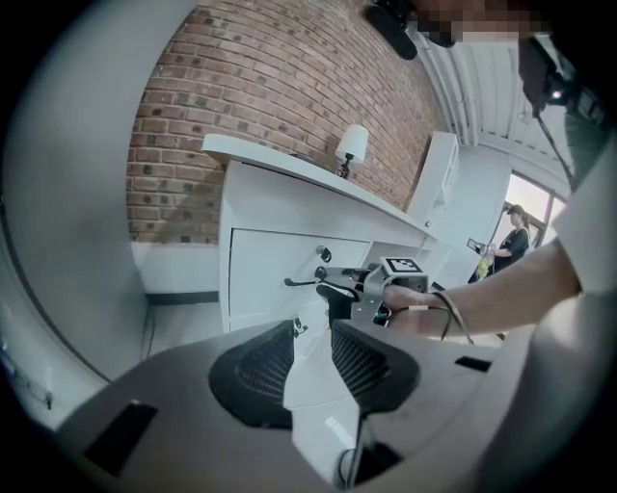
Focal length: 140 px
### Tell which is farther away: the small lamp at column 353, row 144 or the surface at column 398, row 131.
When the small lamp at column 353, row 144 and the surface at column 398, row 131 are compared by camera distance, the farther is the surface at column 398, row 131.

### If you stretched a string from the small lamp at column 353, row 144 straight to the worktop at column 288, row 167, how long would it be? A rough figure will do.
Taking depth into account, the small lamp at column 353, row 144 and the worktop at column 288, row 167 are 69 cm apart.

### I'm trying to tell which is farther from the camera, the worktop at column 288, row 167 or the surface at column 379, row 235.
Measured from the camera, the farther of the worktop at column 288, row 167 and the surface at column 379, row 235 is the surface at column 379, row 235.

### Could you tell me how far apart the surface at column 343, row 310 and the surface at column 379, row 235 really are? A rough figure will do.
The direct distance between the surface at column 343, row 310 and the surface at column 379, row 235 works out to 23 cm.

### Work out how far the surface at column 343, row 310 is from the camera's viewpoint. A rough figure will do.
The distance from the camera to the surface at column 343, row 310 is 21 cm.

